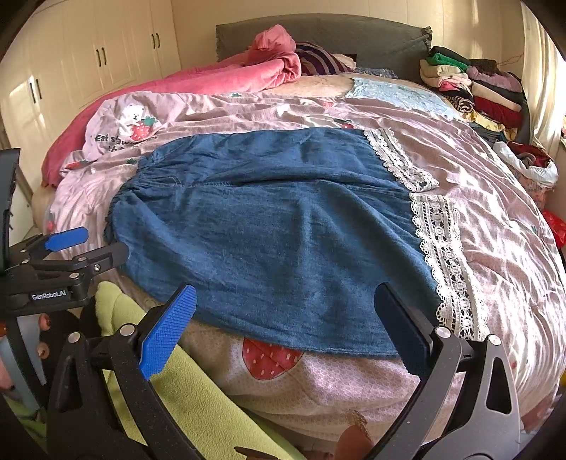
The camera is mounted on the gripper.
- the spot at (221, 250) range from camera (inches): 8.7
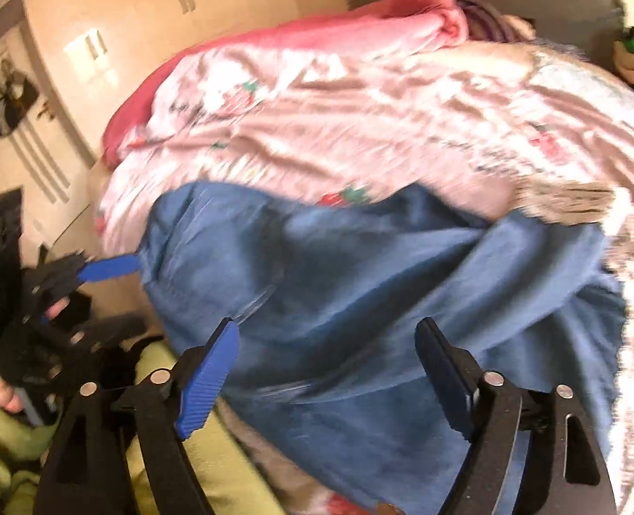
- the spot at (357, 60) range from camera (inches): 19.4
